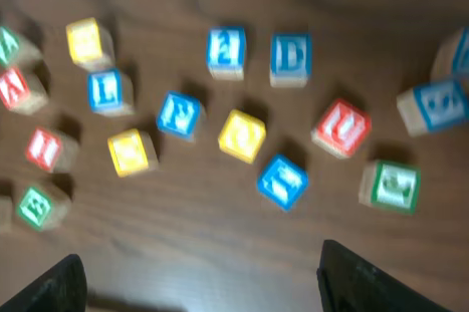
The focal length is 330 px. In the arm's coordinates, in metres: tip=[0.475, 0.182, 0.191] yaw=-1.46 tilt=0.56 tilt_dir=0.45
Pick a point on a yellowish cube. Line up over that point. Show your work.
Yellowish cube: at (132, 149)
Spot straight below the gripper: (239, 217)
Gap right in the image ≈ -0.088 m
Gap up in the image ≈ 0.058 m
Image right, in the arm's axes = (cos(yaw), sin(yaw)) = (cos(-1.46), sin(-1.46)) = (0.111, -0.994)
Image up, in the arm's axes = (-sin(yaw), cos(yaw)) = (0.994, 0.111)
Move = gap right × image right + gap up × image up = -0.088 × (0.111, -0.994) + 0.058 × (0.994, 0.111) = (0.048, 0.094) m
New position = tip + move = (0.475, 0.182) + (0.048, 0.094) = (0.523, 0.276) m
Length of the move = √(0.048² + 0.094²) = 0.106 m
Already lined up (within 0.02 m)? 0.106 ≥ 0.02, so no
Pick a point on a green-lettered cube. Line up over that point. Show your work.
Green-lettered cube: at (389, 192)
Spot straight below the gripper: (239, 217)
Gap right in the image ≈ 0.110 m
Gap up in the image ≈ 0.023 m
Image right, in the arm's axes = (cos(yaw), sin(yaw)) = (cos(-1.46), sin(-1.46)) = (0.111, -0.994)
Image up, in the arm's axes = (-sin(yaw), cos(yaw)) = (0.994, 0.111)
Move = gap right × image right + gap up × image up = 0.110 × (0.111, -0.994) + 0.023 × (0.994, 0.111) = (0.035, -0.107) m
New position = tip + move = (0.475, 0.182) + (0.035, -0.107) = (0.510, 0.075) m
Length of the move = √(0.035² + (-0.107)²) = 0.113 m
Already lined up (within 0.02 m)? 0.113 ≥ 0.02, so no
